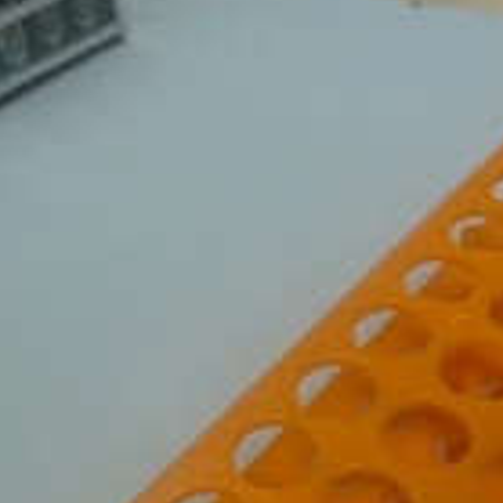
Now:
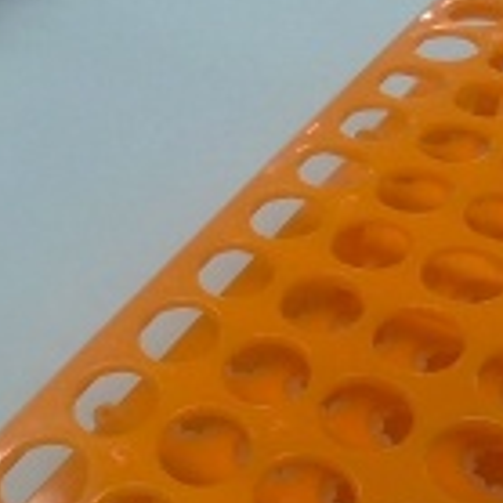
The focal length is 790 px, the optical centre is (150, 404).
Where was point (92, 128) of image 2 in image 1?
[187, 199]
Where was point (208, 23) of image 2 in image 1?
[309, 94]
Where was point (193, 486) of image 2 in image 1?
out of view
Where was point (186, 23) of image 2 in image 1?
[286, 93]
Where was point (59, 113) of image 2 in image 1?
[155, 182]
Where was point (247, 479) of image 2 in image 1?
out of view
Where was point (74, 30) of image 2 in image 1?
[173, 95]
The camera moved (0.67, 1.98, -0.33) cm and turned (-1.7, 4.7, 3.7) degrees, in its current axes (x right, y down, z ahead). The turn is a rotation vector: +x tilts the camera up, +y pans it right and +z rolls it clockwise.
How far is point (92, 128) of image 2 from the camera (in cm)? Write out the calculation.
Same point in image 1: (187, 199)
Lens distortion: small
Without the rotation = (187, 199) rotated by (1.7, -4.7, -3.7) degrees = (108, 174)
Parallax in y = 174 - 128 = 46 px
Pixels from centre = 174 - 404 = -230 px
Depth = (focal length · move down - pixels from centre · move ahead) / parallax = (790 · 1.98 - (-230) · (-0.33)) / 46 = (1564.2 - 75.9) / 46 = 1488.3 / 46 = 32.4 cm
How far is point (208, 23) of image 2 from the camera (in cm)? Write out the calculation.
Same point in image 1: (309, 94)
Lens distortion: small
Without the rotation = (309, 94) rotated by (1.7, -4.7, -3.7) degrees = (223, 63)
Parallax in y = 63 - 23 = 40 px
Pixels from centre = 63 - 404 = -341 px
Depth = (focal length · move down - pixels from centre · move ahead) / parallax = (790 · 1.98 - (-341) · (-0.33)) / 40 = (1564.2 - 112.53) / 40 = 1451.67 / 40 = 36.3 cm
